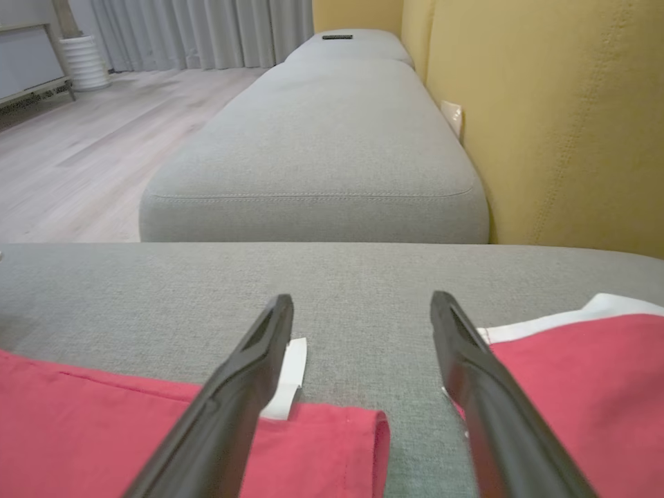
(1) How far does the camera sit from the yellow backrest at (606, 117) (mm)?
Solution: Approximately 352 millimetres.
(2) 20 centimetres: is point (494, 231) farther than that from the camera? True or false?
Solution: True.
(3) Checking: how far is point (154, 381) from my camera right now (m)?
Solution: Approximately 0.201 metres.
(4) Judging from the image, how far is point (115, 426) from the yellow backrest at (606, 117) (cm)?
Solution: Approximately 50.6 centimetres.
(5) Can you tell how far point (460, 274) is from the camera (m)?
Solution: Approximately 0.290 metres.
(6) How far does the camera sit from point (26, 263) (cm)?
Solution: Approximately 34.0 centimetres.
